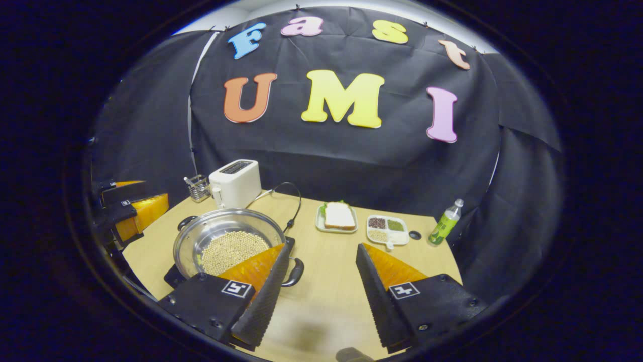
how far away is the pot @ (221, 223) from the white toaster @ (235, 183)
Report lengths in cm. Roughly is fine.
20 cm

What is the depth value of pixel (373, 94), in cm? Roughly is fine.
57 cm

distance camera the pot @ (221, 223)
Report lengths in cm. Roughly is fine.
34 cm

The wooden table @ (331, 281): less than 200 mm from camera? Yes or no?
no

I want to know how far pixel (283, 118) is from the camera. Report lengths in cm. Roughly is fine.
66 cm

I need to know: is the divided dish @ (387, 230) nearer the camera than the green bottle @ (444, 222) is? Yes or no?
no

